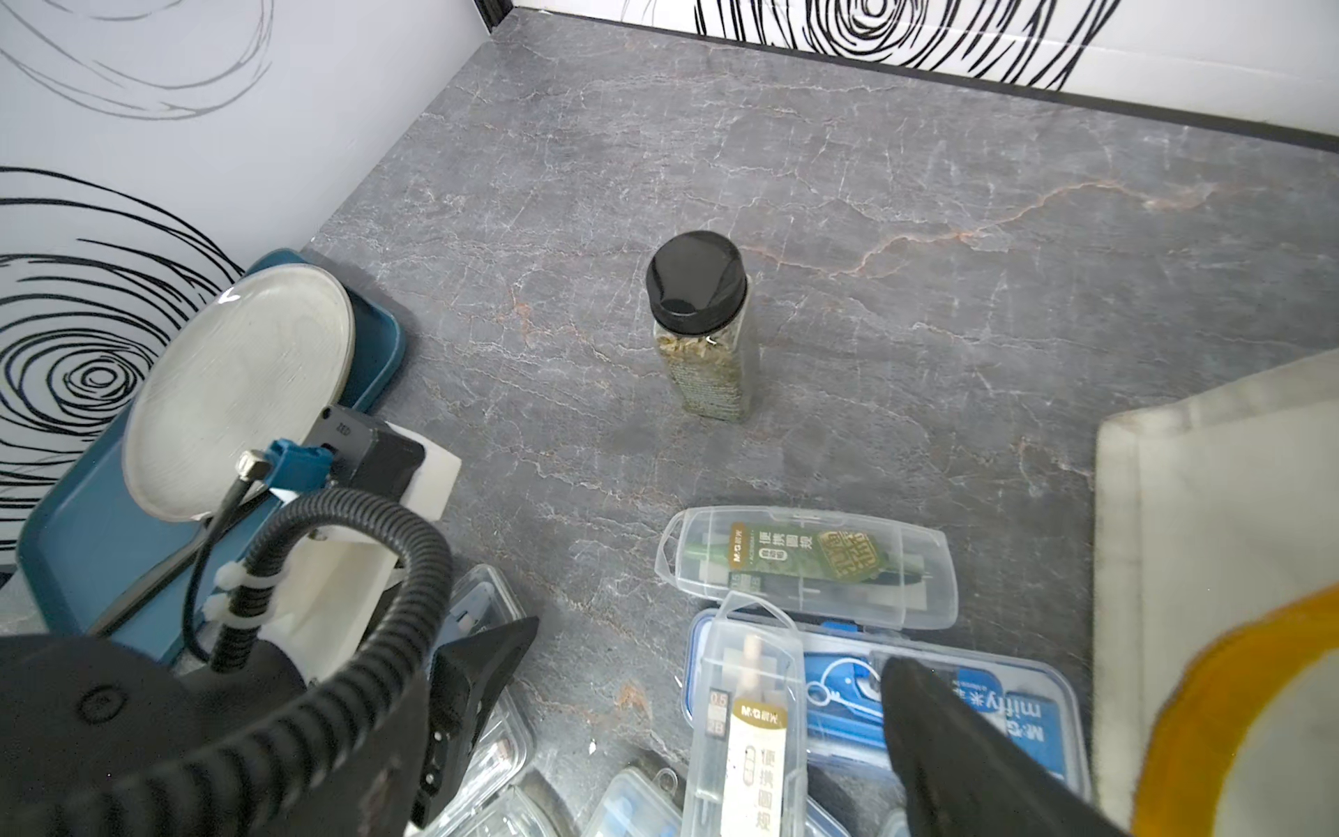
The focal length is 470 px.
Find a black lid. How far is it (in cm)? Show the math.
Pixel: (694, 271)
Opposite edges: (686, 233), (706, 333)
Apparent size = √((706 - 686)² + (333 - 233)²) = 102 px
True size ≈ 4.2 cm
Distance = focal length · true size / apparent size = 470 · 4.2 / 102 = 19.4 cm
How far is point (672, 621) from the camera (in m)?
0.25
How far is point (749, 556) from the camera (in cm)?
23.3
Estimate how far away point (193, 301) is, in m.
0.45
